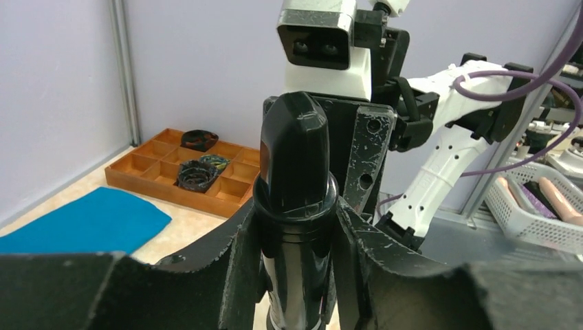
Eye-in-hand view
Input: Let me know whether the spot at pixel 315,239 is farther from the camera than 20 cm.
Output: no
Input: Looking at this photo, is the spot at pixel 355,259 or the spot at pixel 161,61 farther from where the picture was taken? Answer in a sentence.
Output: Measured from the camera, the farther of the spot at pixel 355,259 and the spot at pixel 161,61 is the spot at pixel 161,61.
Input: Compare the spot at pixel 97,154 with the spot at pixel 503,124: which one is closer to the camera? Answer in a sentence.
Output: Checking the spot at pixel 97,154 against the spot at pixel 503,124, the one with less depth is the spot at pixel 503,124.
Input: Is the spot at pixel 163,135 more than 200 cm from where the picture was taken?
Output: no
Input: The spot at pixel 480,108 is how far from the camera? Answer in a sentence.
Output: The camera is separated from the spot at pixel 480,108 by 42.0 cm.
